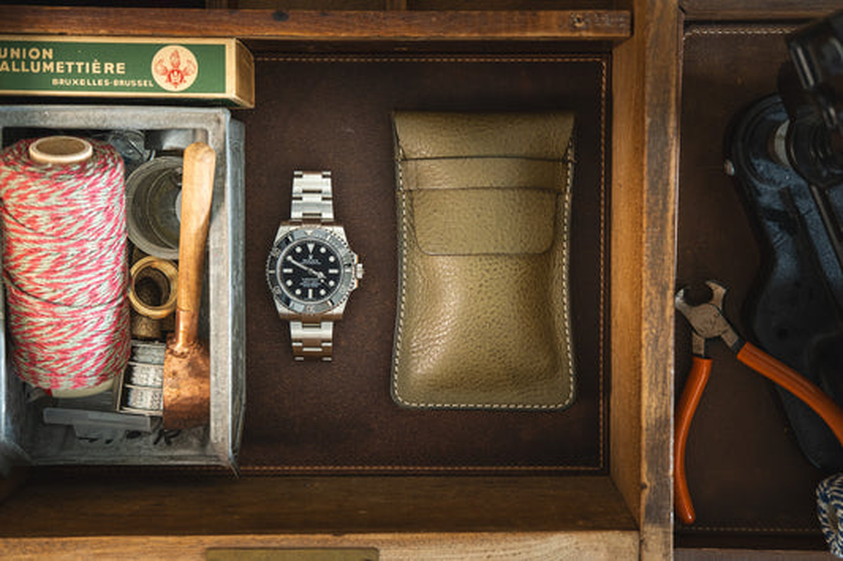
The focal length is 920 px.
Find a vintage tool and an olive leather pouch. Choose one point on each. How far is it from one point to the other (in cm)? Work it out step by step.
Vintage tool: pixel (189, 297), depth ≈ 39.3 cm
Olive leather pouch: pixel (484, 261), depth ≈ 42.6 cm
Offset in the image plane ≈ 13.0 cm
Depth offset = 42.6 − 39.3 = 3.3 cm
Straight-line distance = √(offset in the image plane² + depth offset²) = √(13.0² + 3.3²) = 13.4 cm
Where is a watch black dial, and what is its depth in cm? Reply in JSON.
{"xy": [309, 271], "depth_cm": 42.9}
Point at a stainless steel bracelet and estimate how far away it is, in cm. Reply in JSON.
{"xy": [321, 214], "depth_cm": 43.3}
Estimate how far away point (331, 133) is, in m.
0.435
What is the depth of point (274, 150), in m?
0.435
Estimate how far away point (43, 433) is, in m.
0.422
